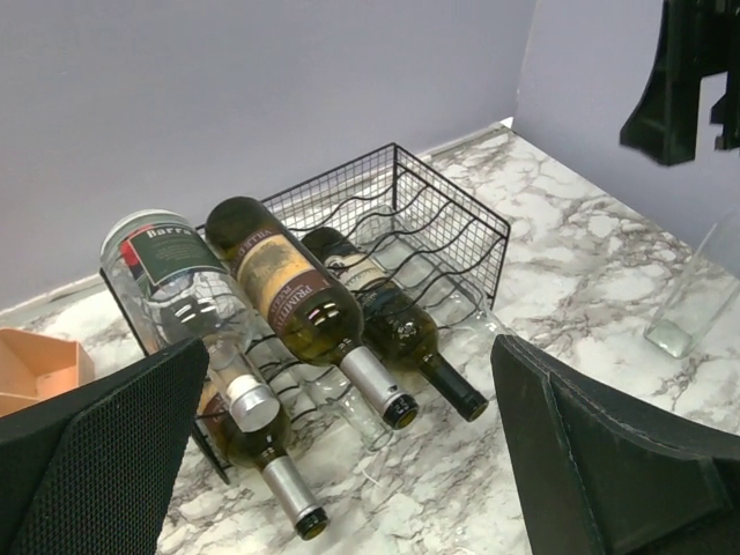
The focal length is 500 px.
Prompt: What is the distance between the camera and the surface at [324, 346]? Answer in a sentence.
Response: I'd say 16.3 inches.

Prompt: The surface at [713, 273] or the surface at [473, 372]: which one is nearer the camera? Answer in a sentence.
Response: The closer one is the surface at [713, 273].

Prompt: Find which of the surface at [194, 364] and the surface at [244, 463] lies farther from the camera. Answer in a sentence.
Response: It's the surface at [244, 463].

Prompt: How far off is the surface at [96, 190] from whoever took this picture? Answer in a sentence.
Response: The camera is 24.0 inches from the surface at [96, 190].

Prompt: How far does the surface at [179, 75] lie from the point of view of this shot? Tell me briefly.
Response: About 22.9 inches from the camera.

